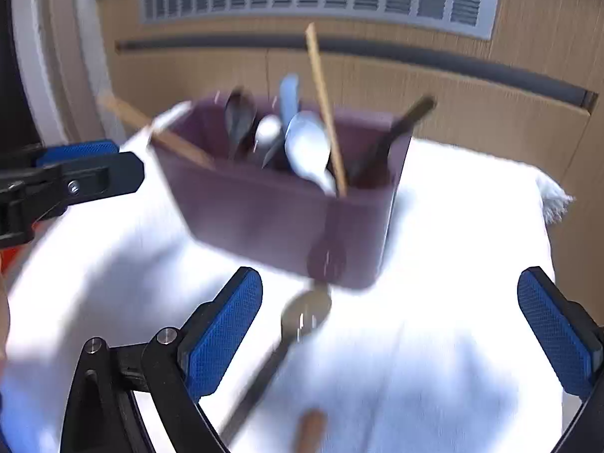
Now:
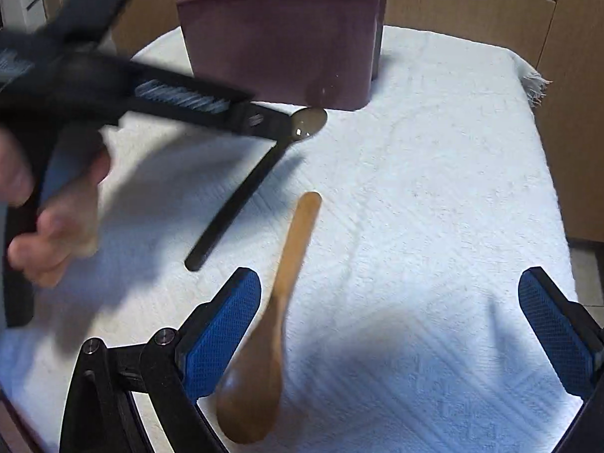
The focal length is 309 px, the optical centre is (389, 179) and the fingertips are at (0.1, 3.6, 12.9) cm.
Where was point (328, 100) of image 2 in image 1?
[333, 272]
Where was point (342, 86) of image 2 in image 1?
[349, 261]
